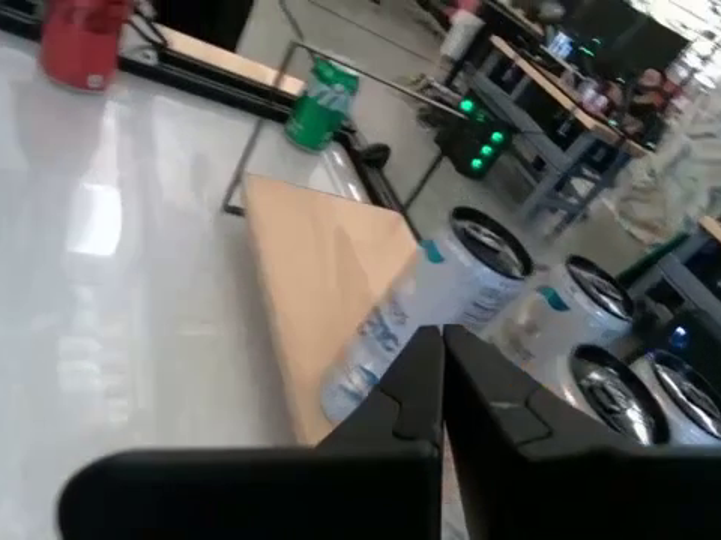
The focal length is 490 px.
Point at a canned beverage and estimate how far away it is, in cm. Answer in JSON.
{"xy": [323, 104], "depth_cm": 62.9}
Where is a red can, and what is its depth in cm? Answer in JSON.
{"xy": [93, 60], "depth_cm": 48.4}
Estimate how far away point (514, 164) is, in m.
3.836
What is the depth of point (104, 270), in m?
0.364
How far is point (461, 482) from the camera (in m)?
0.085
